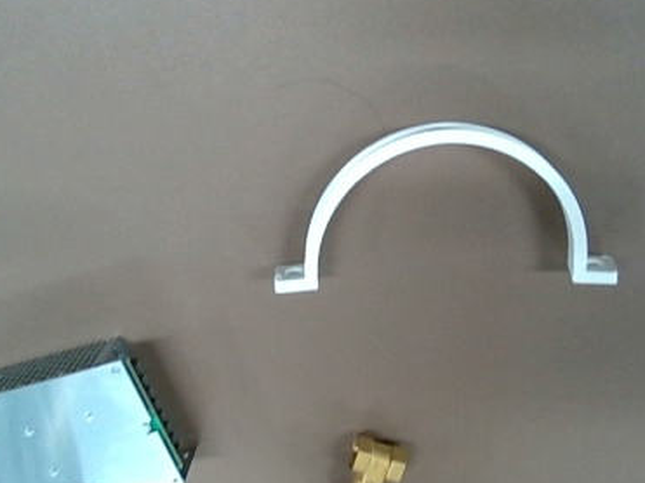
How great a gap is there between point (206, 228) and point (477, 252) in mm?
163

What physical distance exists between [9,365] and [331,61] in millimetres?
287

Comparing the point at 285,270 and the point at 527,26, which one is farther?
the point at 285,270

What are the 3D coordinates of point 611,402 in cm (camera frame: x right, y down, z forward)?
(19.3, 10.7, 43.7)

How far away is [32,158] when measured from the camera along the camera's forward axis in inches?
15.61

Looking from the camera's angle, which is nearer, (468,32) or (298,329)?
(468,32)

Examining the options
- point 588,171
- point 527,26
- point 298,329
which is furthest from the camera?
point 298,329

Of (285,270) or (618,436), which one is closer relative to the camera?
(285,270)

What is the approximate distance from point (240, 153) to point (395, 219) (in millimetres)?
97

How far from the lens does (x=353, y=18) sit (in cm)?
36.0

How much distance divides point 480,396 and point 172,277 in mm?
214

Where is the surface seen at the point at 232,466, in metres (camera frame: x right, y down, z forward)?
(-0.063, 0.159, 0.469)

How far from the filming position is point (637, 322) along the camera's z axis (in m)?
0.41

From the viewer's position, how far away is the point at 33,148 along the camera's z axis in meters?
0.39

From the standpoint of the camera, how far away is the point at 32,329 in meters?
0.44

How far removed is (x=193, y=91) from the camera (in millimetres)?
378

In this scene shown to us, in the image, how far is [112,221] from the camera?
1.338ft

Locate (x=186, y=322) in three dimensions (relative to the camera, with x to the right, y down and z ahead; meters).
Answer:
(-0.086, 0.052, 0.430)

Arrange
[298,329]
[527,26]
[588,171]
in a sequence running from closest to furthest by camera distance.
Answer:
[527,26] < [588,171] < [298,329]

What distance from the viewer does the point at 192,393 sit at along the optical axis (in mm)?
449

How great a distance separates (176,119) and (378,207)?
12.5 cm

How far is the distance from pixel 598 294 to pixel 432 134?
0.15 metres

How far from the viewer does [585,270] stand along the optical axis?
0.39 metres
